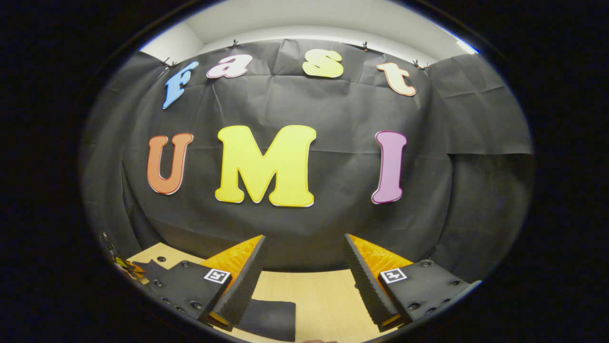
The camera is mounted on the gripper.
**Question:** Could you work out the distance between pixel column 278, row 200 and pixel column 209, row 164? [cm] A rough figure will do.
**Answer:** 31 cm

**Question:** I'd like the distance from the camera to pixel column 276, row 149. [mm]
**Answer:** 531 mm

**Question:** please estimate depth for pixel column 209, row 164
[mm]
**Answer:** 514 mm

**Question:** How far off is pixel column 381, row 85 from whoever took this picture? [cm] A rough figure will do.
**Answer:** 60 cm

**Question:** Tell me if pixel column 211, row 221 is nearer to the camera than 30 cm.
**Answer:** no

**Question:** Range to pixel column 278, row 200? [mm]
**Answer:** 524 mm

